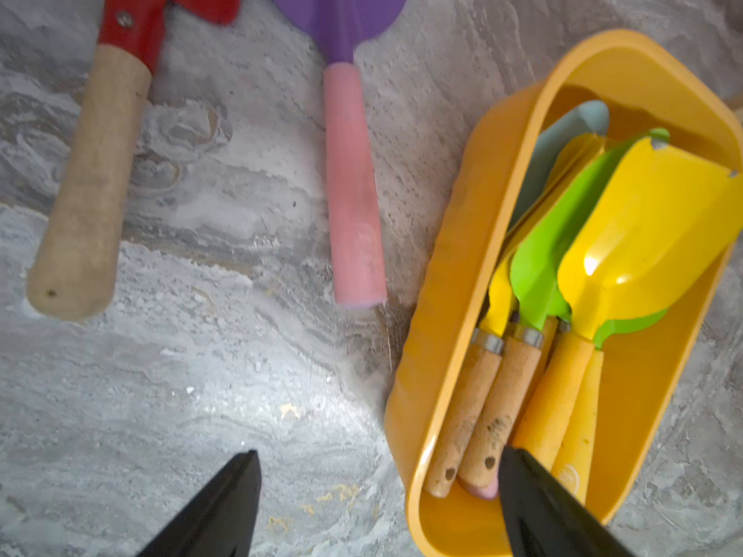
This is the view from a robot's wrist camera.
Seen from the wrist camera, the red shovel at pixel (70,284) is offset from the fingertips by 0.101 metres left.
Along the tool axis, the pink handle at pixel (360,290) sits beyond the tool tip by 0.065 metres.
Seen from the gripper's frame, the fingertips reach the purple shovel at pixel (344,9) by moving 0.016 metres left, 0.121 metres up and 0.119 metres forward.
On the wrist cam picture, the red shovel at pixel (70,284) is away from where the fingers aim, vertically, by 0.037 metres up.
